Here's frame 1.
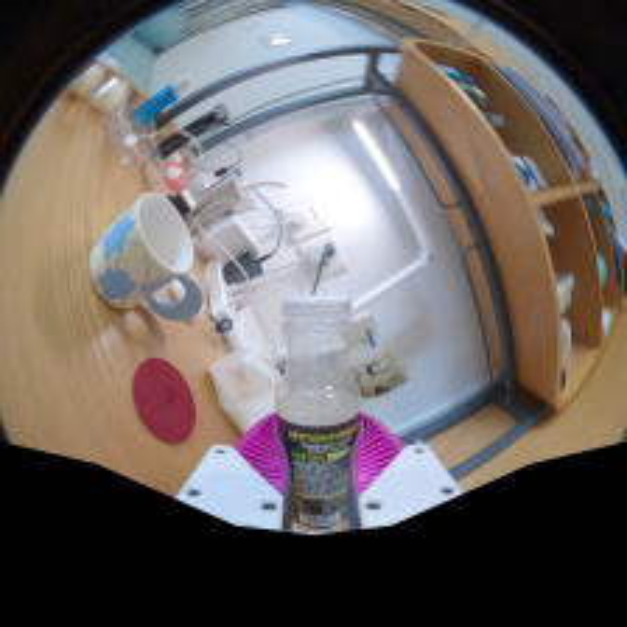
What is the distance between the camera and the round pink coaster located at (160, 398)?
about 7.6 inches
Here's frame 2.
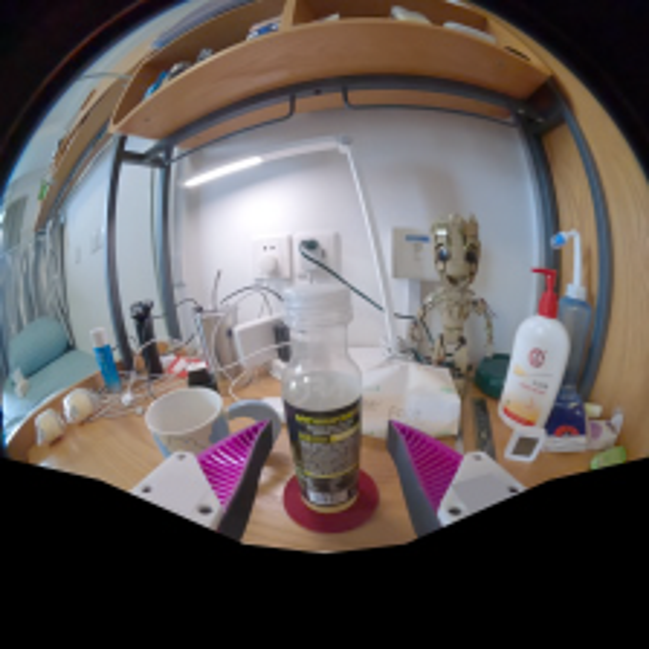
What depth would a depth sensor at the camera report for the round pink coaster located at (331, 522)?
about 6.5 inches
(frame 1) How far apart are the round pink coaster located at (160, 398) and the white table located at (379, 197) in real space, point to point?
about 21.4 inches
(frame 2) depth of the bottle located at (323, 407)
about 5.0 inches
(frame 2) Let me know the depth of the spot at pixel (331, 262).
about 18.4 inches
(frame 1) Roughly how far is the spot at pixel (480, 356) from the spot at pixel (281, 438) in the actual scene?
about 24.1 inches
